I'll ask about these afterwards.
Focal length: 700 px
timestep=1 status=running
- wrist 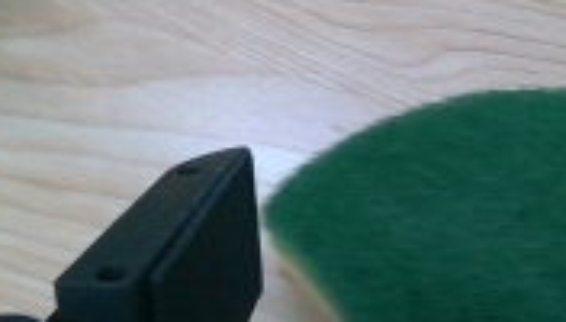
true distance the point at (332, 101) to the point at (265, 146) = 2.2 centimetres
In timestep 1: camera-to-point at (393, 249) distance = 13.8 centimetres
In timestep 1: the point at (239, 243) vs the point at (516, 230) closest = the point at (239, 243)
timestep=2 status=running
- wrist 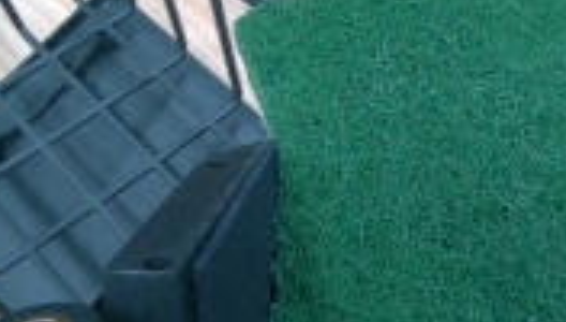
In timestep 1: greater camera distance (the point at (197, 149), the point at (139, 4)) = the point at (139, 4)
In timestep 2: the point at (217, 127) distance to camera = 22.2 centimetres
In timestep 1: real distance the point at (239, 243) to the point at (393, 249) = 4.7 centimetres
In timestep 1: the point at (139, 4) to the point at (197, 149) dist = 5.5 centimetres
